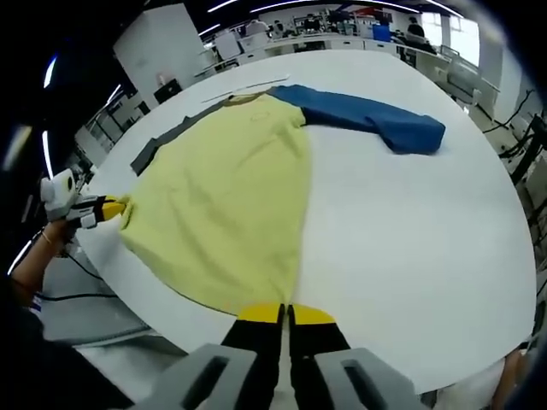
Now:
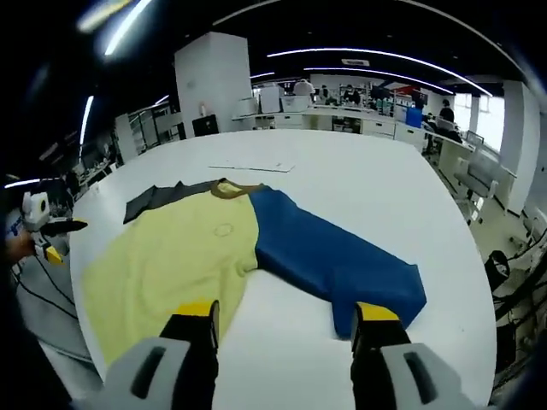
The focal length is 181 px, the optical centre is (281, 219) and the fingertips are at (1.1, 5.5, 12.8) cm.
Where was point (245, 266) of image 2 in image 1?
[299, 121]
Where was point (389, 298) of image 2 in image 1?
[420, 127]
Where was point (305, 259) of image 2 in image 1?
[344, 110]
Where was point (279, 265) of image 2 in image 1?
[326, 115]
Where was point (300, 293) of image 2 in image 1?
[352, 131]
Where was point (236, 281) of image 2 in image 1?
[296, 131]
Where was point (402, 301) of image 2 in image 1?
[430, 129]
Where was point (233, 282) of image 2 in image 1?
[295, 132]
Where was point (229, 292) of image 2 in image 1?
[296, 137]
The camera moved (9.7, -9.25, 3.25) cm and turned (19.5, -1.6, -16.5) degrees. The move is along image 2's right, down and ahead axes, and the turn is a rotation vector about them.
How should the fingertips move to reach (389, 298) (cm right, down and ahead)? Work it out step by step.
Same point in image 1: (420, 127)
Lens distortion: too large to triangulate
Depth ≈ 14.7 cm
Right of the camera ≈ 10.9 cm
Down from the camera ≈ 8.0 cm
From the fingertips = (right, down, depth) - fingertips = (10.9, 8.0, 14.7) - (1.1, 5.5, 12.8) = (9.8, 2.5, 1.9) cm
Would the fingertips close on that exact spot? no
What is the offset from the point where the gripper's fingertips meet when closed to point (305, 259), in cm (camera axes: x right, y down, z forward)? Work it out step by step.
Same point in image 1: (344, 110)
Lens distortion: too large to triangulate
Depth ≈ 21.0 cm
Right of the camera = (x - centre x) × depth / focal length = (305 - 281) × 21.0 / 181 = 2.8 cm
Down from the camera = (y - centre y) × depth / focal length = (259 - 219) × 21.0 / 181 = 4.6 cm
From the fingertips = (right, down, depth) - fingertips = (2.8, 4.6, 21.0) - (1.1, 5.5, 12.8) = (1.7, -0.9, 8.2) cm
Would the fingertips close on that exact spot? no
